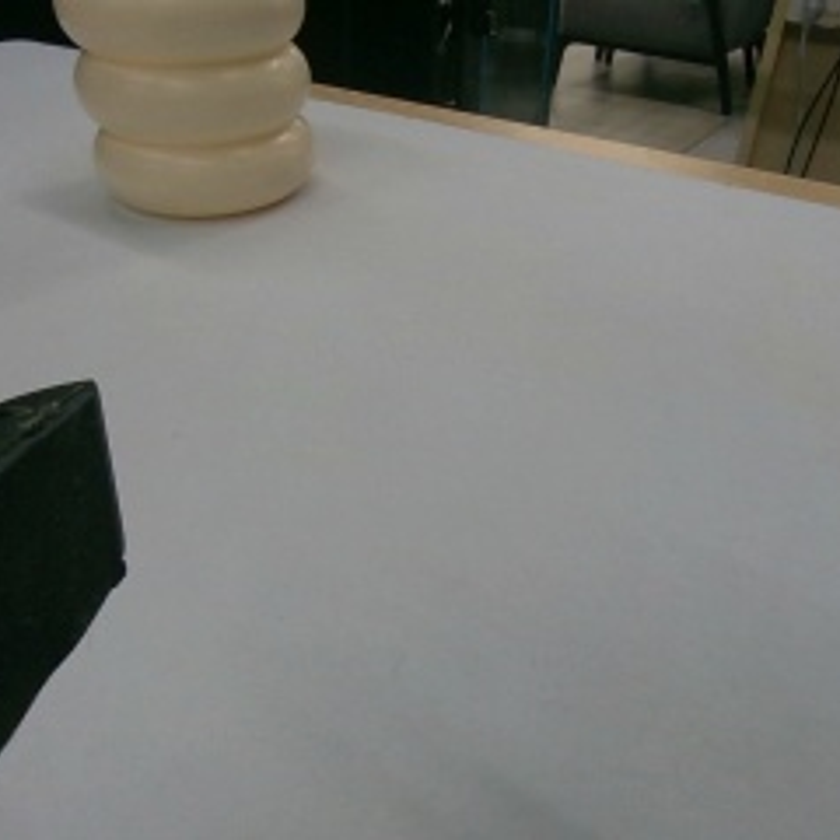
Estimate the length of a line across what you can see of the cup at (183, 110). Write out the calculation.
Physical size ~ 9.3 cm
Endpoints: (85, 110), (302, 110)
Apparent size = 302 - 85 = 217 px
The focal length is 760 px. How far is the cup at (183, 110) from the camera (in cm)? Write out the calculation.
Depth = focal length * physical size / apparent size = 760 * 9.3 / 217 = 32.6 cm
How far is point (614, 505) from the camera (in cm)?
20.1
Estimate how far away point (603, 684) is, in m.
0.157
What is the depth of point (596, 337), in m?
0.270
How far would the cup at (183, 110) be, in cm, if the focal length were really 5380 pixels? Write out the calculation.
Depth = focal length * physical size / apparent size = 5380 * 9.3 / 217 = 230.6 cm
